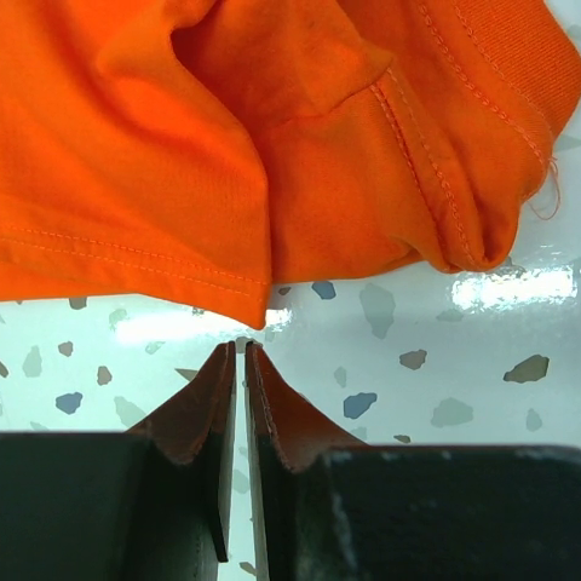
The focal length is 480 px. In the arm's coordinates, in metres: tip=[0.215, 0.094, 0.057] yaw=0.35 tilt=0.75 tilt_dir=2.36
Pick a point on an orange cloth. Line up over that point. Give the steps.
Orange cloth: at (194, 151)
Where the gripper would land: (284, 318)
Gap right in the picture: about -0.027 m
Gap up in the picture: about 0.063 m
Picture right, in the arm's axes = (cos(yaw), sin(yaw)) = (cos(0.35), sin(0.35)) = (0.939, 0.343)
Picture up, in the arm's axes = (-sin(yaw), cos(yaw)) = (-0.343, 0.939)
Move = gap right * picture right + gap up * picture up = -0.027 * (0.939, 0.343) + 0.063 * (-0.343, 0.939) = (-0.047, 0.050) m
Goal = tip + move = (0.215, 0.094) + (-0.047, 0.050) = (0.168, 0.144) m
Distance to move = sqrt((-0.047)^2 + 0.050^2) = 0.069 m
Lined up to begin with (within 0.02 m)? 0.069 >= 0.02, so no
